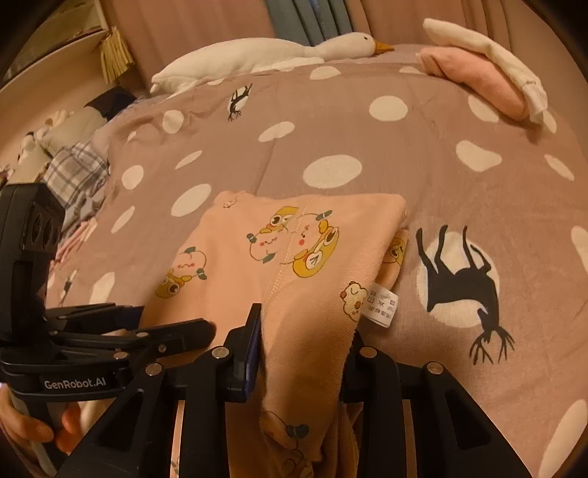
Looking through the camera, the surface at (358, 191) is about 204mm away.
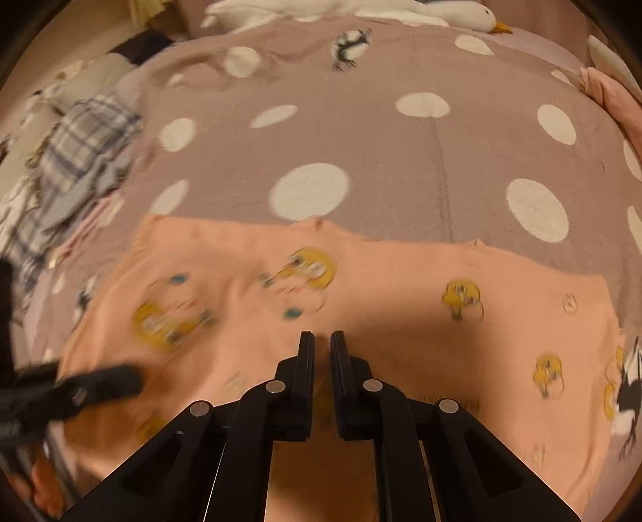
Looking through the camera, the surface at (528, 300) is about 105mm away.
